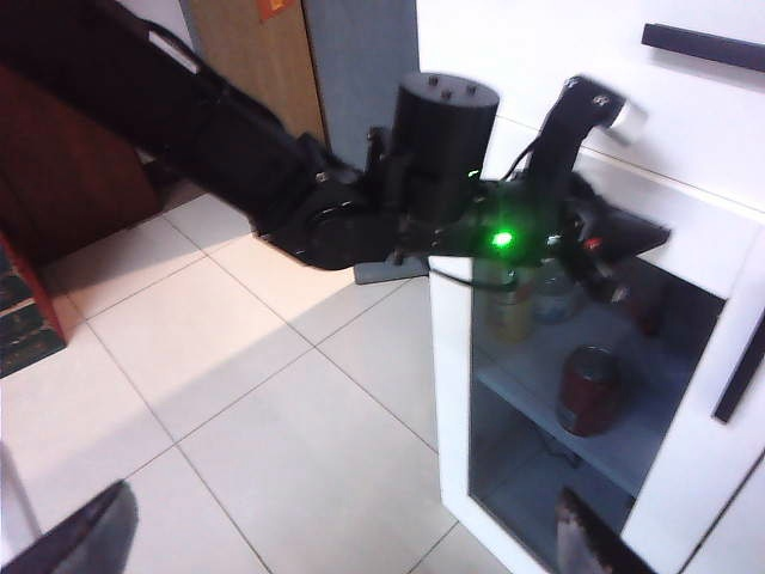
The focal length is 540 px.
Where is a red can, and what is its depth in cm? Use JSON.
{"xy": [588, 388], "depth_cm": 63.3}
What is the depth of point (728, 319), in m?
0.415
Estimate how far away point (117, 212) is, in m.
1.915
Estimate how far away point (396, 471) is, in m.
1.214
